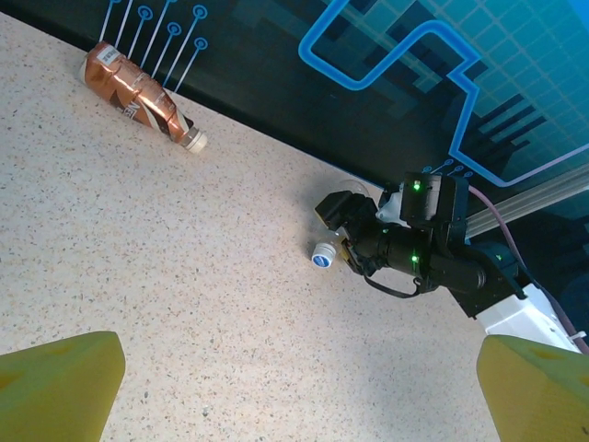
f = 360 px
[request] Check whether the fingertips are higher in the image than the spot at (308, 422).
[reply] Yes.
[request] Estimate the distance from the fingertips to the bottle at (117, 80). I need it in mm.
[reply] The bottle at (117, 80) is 428 mm away.
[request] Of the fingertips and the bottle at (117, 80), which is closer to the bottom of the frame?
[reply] The fingertips are closer to the bottom edge than the bottle at (117, 80).
